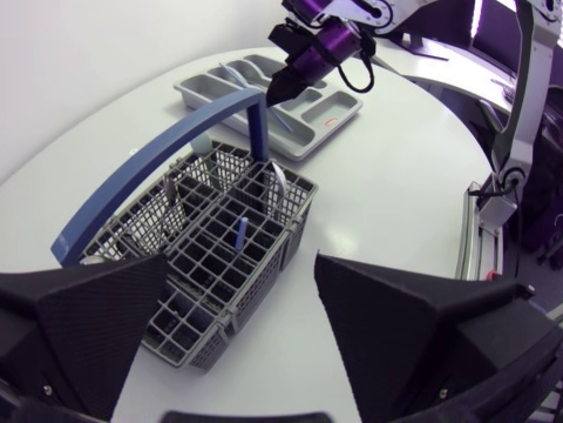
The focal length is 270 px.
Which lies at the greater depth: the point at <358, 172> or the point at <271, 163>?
the point at <358, 172>
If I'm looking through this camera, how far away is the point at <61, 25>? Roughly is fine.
336 mm
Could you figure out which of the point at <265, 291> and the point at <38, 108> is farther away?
the point at <38, 108>
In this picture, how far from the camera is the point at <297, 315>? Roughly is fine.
307 mm
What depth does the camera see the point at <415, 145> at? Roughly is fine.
541 mm
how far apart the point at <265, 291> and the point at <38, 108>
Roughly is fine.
659 mm
